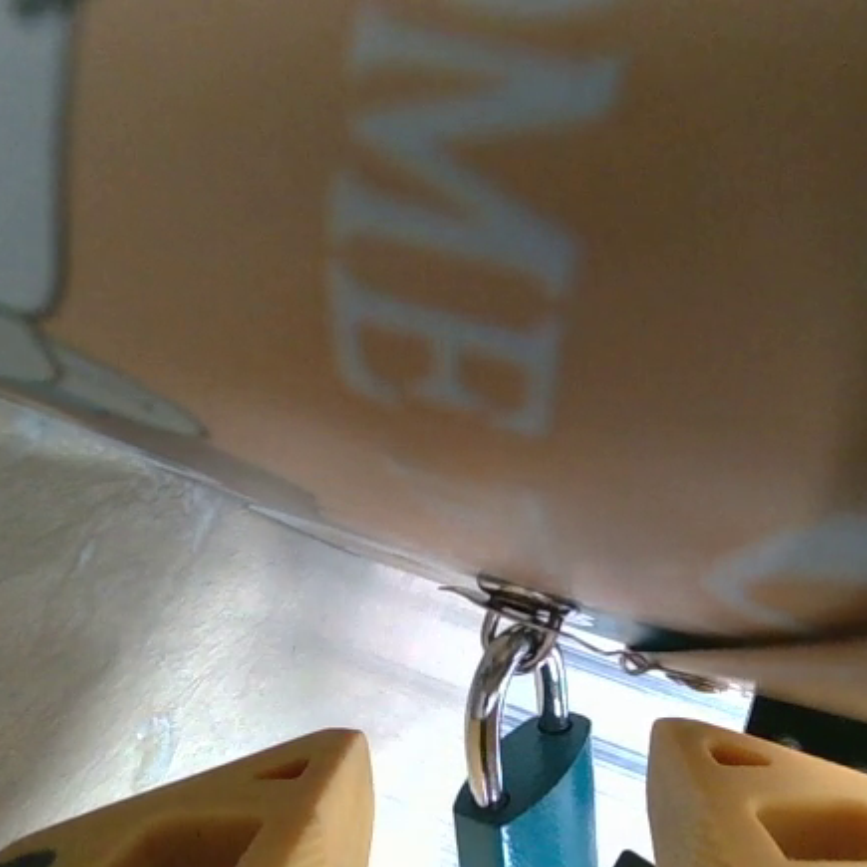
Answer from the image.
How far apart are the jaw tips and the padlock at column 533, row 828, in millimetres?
9 millimetres

